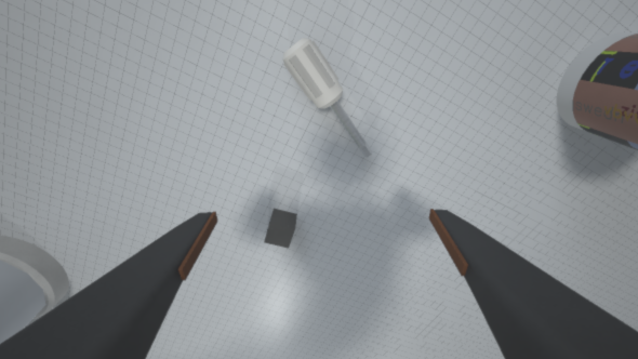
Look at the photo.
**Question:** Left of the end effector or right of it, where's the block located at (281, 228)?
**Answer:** Left

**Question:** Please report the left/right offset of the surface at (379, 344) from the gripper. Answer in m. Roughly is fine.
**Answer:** 0.06 metres right

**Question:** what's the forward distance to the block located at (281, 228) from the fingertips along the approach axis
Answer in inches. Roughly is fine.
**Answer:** About 3 inches

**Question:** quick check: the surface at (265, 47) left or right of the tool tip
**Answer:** Left

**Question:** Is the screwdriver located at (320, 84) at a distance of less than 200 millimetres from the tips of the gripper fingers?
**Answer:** Yes

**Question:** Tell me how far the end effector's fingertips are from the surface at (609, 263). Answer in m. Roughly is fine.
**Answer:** About 0.34 metres

